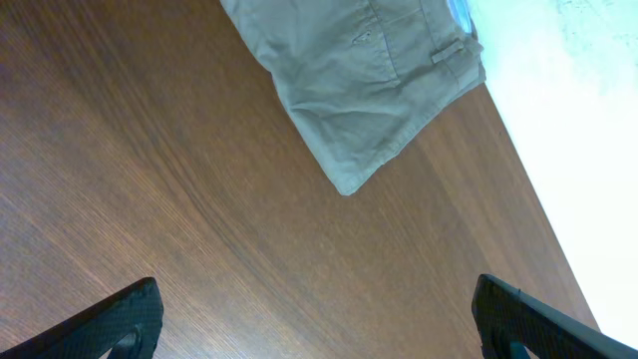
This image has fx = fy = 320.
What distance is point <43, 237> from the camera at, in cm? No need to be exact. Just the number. 29
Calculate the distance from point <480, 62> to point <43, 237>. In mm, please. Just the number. 531
